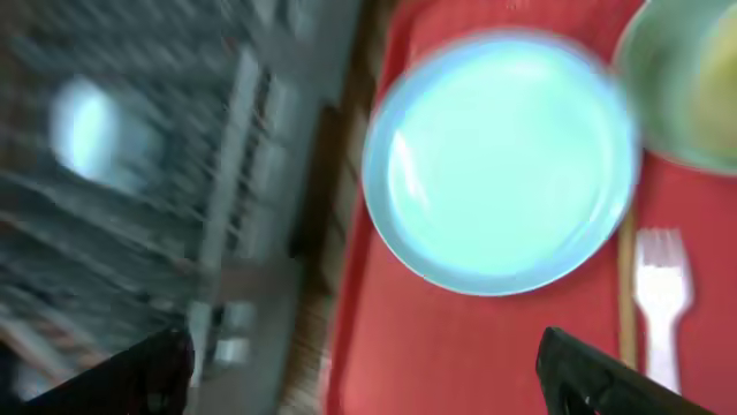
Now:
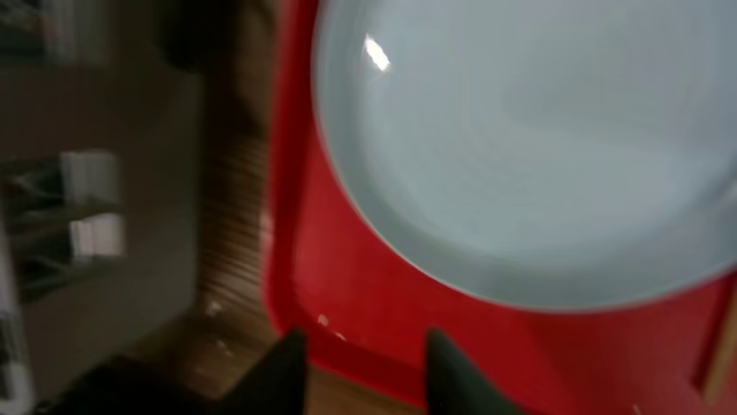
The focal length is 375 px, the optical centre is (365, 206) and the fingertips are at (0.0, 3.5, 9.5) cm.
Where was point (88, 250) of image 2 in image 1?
[225, 358]
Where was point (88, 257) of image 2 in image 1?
[226, 362]
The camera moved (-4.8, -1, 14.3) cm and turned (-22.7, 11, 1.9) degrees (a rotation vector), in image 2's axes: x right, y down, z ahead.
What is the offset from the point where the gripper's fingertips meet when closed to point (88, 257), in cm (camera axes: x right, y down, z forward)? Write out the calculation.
Same point in image 1: (226, 362)
Lens distortion: small
Corrected for the turn = (226, 362) rotated by (22.7, -11, -1.9) degrees = (155, 217)
Parallax in x = 155 − 88 = 67 px
Pixels from centre = 155 − 365 = -210 px
Depth = (focal length × move right − pixels from centre × move ahead) ÷ parallax = (375 × (-4.8) − (-210) × 14.3) ÷ 67 = (-1800 − (-3003)) ÷ 67 = 1203 ÷ 67 = 18.0 cm
Right of the camera ≈ -13.5 cm
Down from the camera ≈ 2.5 cm
Offset = (right, down, depth) − fingertips = (-13.5, 2.5, 18.0) − (0.0, 3.5, 9.5) = (-13.5, -1.0, 8.5) cm
Between the fingers? no
